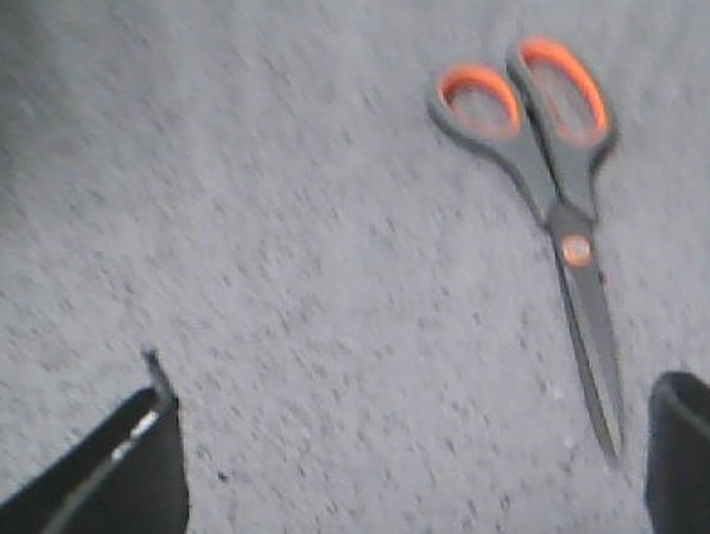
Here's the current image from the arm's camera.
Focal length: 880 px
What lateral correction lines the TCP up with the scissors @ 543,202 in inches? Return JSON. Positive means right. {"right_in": 2.1}
